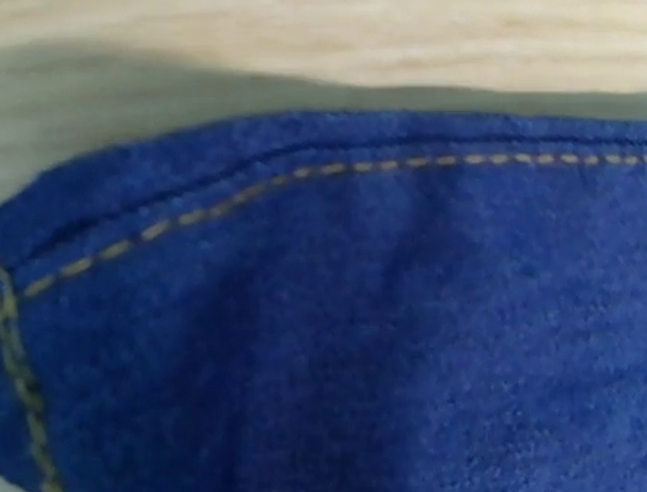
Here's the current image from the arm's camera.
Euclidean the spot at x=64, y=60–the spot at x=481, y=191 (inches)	2.6
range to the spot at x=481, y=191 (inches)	3.7
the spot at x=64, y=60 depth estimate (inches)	3.2
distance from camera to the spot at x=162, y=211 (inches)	3.1
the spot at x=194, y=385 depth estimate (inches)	3.2
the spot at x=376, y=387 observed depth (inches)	3.7
